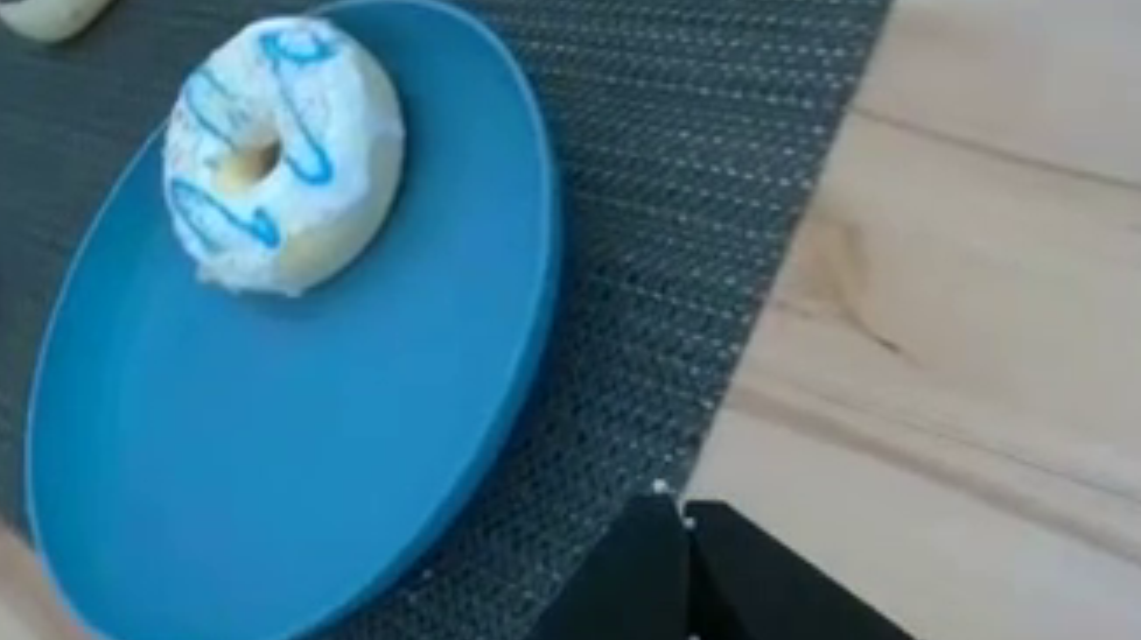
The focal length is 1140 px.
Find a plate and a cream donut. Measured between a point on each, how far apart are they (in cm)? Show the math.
Plate: pixel (267, 431), depth ≈ 33.5 cm
Cream donut: pixel (281, 141), depth ≈ 34.4 cm
Difference in the image plane ≈ 8.7 cm
Depth difference = 34.4 - 33.5 = 0.9 cm
Distance = √(difference in the image plane² + depth difference²) = √(8.7² + 0.9²) = 8.7 cm
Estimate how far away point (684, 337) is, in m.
0.275
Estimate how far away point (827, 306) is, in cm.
25.7
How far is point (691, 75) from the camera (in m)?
0.303
